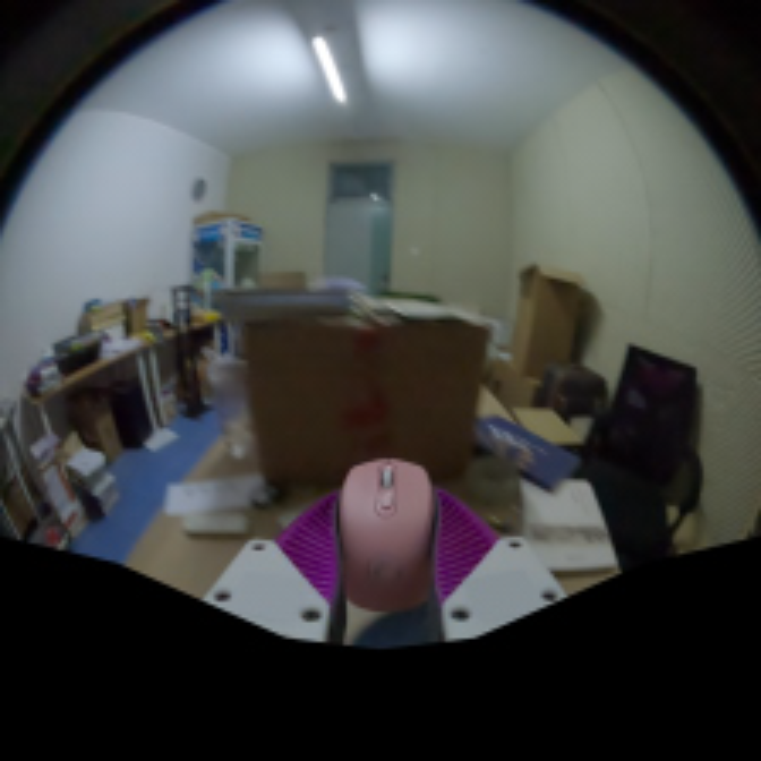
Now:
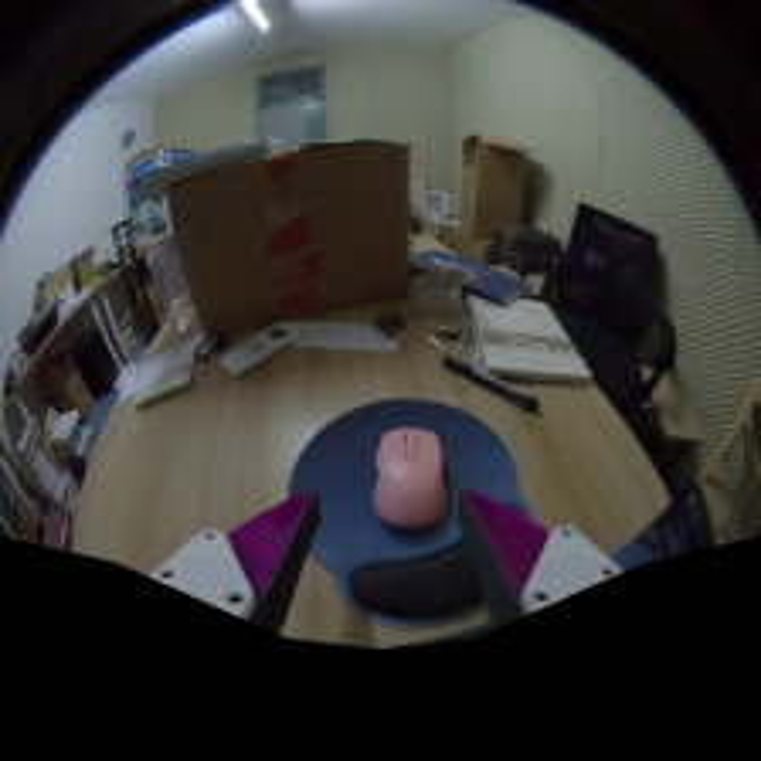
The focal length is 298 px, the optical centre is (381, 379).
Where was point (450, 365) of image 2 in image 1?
hidden
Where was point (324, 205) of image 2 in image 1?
[402, 388]
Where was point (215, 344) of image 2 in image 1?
[274, 496]
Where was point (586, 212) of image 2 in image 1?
[633, 353]
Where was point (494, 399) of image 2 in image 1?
hidden
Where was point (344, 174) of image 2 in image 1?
[426, 358]
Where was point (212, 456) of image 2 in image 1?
hidden
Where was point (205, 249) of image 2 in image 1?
[276, 405]
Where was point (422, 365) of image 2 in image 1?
hidden
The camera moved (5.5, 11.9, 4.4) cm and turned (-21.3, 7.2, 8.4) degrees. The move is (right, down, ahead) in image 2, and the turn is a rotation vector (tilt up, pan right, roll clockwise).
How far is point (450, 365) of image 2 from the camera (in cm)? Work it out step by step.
In image 1: hidden, so can't triangulate
Estimated depth ≈ 40.4 cm
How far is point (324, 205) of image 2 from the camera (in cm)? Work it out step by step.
In image 1: (402, 388)
Lens distortion: too large to triangulate
Estimated depth ≈ 42.3 cm
